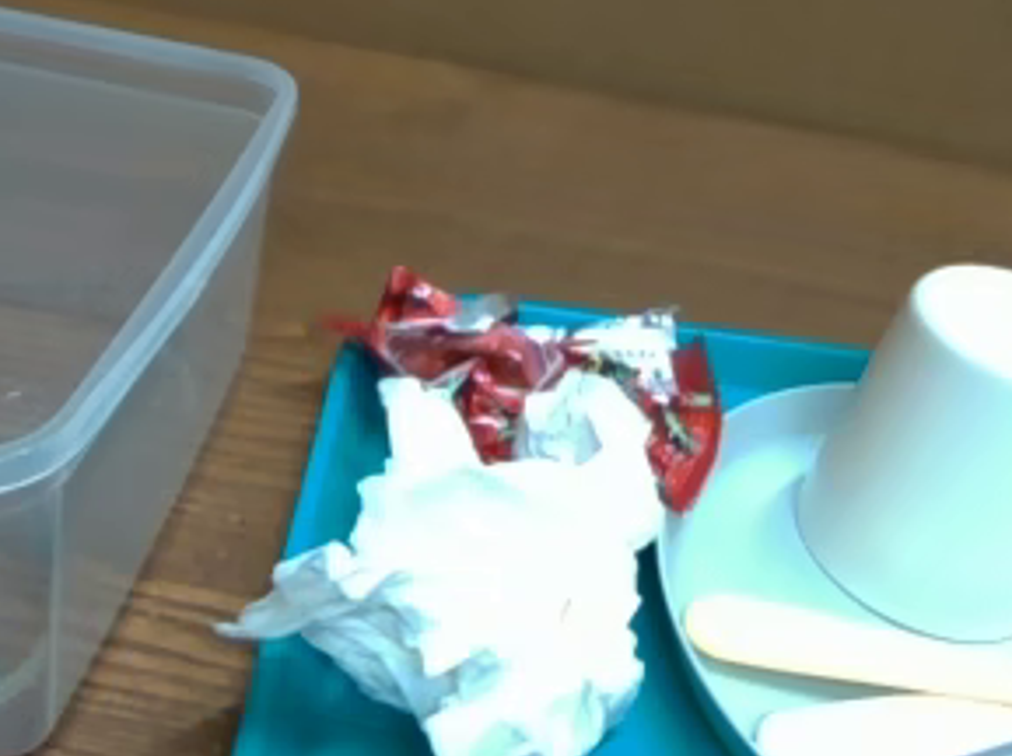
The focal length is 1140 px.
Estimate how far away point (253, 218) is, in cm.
29.1
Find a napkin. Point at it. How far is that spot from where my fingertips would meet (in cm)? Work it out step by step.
Where the fingertips would meet: at (515, 630), depth ≈ 9.5 cm
Napkin: at (470, 593), depth ≈ 24.5 cm
Ahead = object depth − fingertip depth = 24.5 − 9.5 = 15.0 cm
Right of the fingertips ≈ -1.1 cm
Down from the fingertips ≈ 4.5 cm
Distance = √(ahead² + right² + down²) = √(15.0² + (-1.1)² + 4.5²) = 15.7 cm
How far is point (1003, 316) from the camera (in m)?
0.304
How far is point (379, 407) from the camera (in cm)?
35.8
